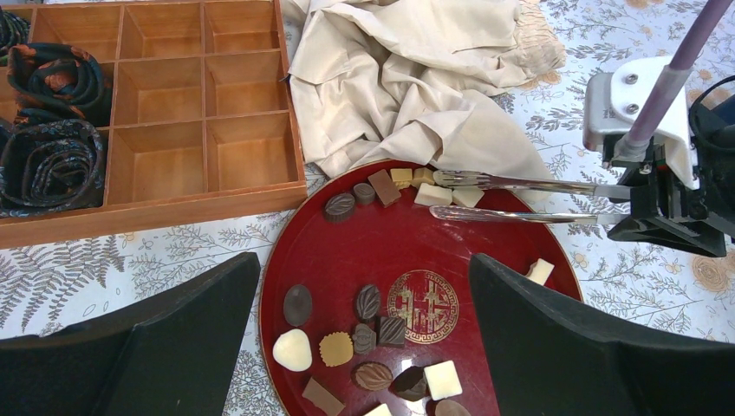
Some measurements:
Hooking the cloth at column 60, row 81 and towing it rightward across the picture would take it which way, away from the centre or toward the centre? toward the centre
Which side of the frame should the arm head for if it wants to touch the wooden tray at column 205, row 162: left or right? left
